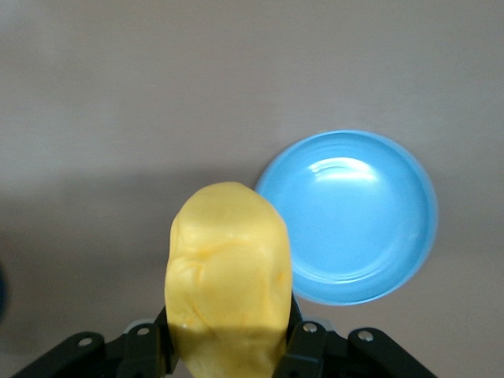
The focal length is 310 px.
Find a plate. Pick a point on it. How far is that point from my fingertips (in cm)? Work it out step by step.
Where the fingertips would meet: pixel (233, 301), depth ≈ 16.4 cm
Plate: pixel (352, 196), depth ≈ 35.0 cm
Forward = object depth − fingertip depth = 35.0 − 16.4 = 18.6 cm
Right of the fingertips ≈ 12.4 cm
Down from the fingertips ≈ -5.3 cm
Total distance = √(forward² + right² + down²) = √(18.6² + 12.4² + (-5.3)²) = 23.0 cm
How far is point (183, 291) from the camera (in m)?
0.111
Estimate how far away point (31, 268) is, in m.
0.405
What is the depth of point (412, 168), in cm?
32.5
